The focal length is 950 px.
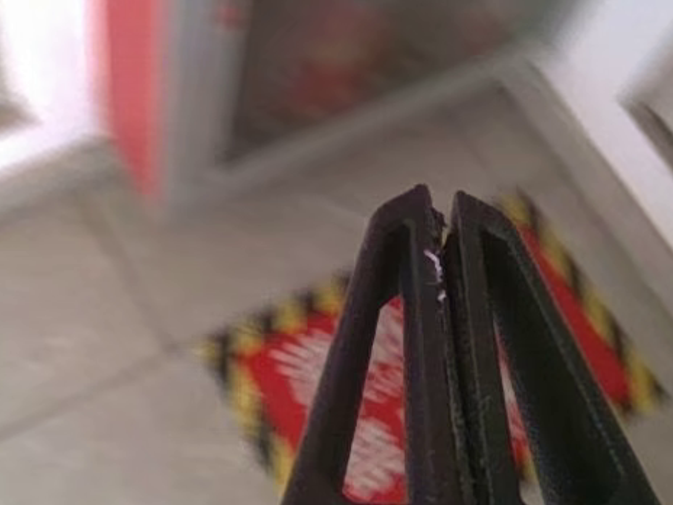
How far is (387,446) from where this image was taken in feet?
4.223

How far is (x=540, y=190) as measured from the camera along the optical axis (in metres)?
1.524

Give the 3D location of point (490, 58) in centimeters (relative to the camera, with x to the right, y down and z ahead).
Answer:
(22.0, -27.5, 133.8)

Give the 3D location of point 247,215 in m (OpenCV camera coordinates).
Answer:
(-0.132, -0.054, 1.398)

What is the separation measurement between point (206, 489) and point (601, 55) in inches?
33.01

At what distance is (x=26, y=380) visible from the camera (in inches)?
48.51

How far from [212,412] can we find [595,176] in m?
0.710

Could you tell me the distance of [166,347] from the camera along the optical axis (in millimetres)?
1290

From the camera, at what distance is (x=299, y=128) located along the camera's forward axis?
1.201 m

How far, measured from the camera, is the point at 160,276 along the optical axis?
1.329 m

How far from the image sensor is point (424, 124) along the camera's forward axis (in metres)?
1.529

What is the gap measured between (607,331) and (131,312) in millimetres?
716

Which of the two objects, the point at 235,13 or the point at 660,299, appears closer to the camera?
the point at 235,13

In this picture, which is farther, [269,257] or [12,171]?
[269,257]

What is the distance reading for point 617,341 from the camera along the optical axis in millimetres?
1439

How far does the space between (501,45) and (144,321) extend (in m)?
0.630

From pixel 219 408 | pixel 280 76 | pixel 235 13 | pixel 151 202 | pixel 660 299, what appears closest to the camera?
pixel 235 13

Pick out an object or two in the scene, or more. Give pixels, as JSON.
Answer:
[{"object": "striped floor mat", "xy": [296, 382]}]
